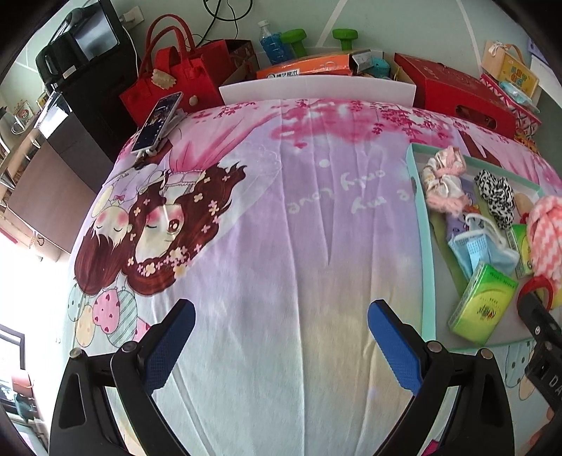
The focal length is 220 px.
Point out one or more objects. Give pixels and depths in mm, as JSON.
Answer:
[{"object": "tray", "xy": [425, 246], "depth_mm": 164}, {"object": "phone", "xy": [158, 121], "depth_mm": 337}, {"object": "white board", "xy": [316, 89], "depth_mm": 339}, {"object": "red bag", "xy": [176, 81], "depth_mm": 361}]

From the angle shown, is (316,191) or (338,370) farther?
(316,191)

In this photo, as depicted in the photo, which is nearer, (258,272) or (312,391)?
(312,391)

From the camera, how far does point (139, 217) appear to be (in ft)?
0.85

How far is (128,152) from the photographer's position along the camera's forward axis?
34.7 cm

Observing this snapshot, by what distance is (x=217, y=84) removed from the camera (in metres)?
0.36

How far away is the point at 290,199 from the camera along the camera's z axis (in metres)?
0.23

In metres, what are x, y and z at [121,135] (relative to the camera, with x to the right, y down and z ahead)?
(-0.465, -0.311, 0.450)

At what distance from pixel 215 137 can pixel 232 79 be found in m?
0.24

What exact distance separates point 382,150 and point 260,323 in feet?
0.84

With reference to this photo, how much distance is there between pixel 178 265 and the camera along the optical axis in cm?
21.6

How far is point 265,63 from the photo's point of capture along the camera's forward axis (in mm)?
511

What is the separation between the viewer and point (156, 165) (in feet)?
1.01

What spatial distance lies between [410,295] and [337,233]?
9.1 cm

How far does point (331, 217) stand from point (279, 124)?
0.19 meters

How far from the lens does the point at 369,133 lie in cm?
26.6

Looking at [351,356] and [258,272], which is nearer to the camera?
[351,356]

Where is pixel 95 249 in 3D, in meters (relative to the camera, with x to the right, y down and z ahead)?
(-0.286, 0.013, 0.243)
